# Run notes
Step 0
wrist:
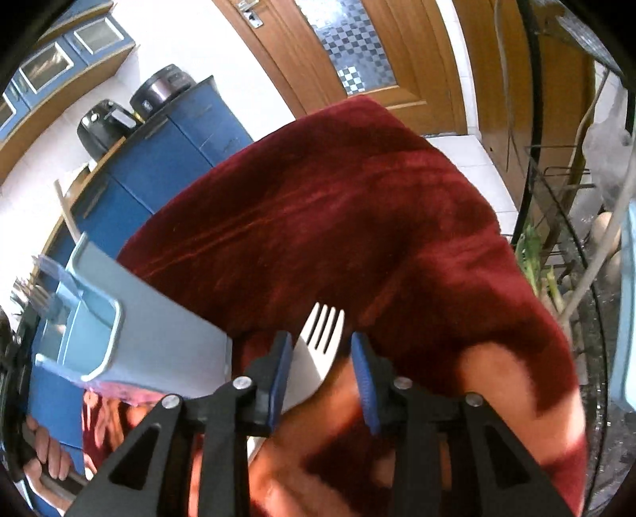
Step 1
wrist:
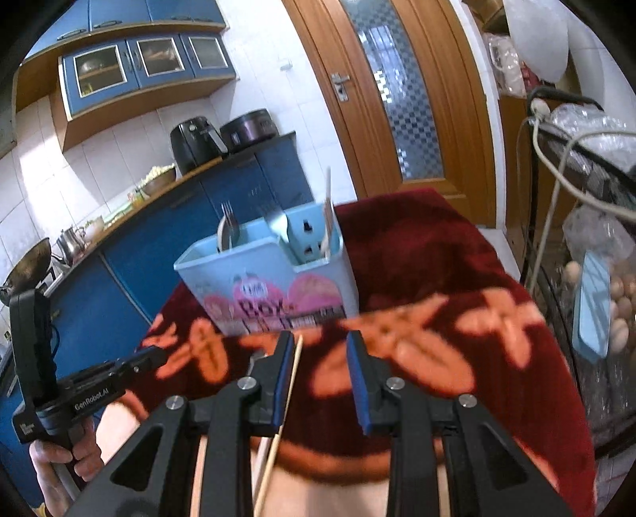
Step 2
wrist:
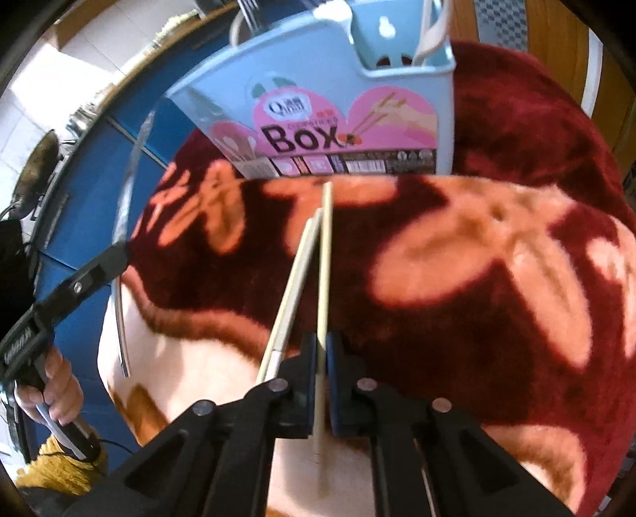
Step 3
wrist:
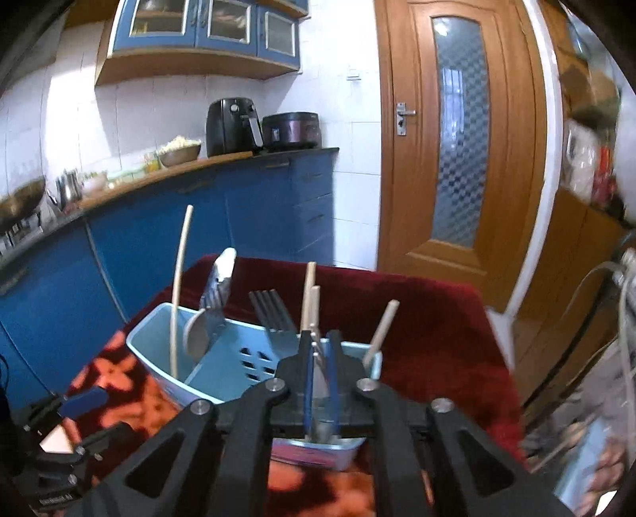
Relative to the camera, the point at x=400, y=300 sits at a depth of 0.358 m.
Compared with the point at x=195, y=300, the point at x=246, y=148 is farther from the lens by 0.571 m.
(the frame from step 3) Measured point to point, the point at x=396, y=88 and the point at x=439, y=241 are 0.852 m apart.
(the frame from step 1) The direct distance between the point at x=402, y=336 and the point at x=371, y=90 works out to 1.316 m.
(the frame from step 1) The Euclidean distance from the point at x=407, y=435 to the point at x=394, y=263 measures 0.263 m.
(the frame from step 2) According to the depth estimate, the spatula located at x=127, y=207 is 0.107 m from the camera.
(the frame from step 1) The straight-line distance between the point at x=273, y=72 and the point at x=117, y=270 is 1.347 m.
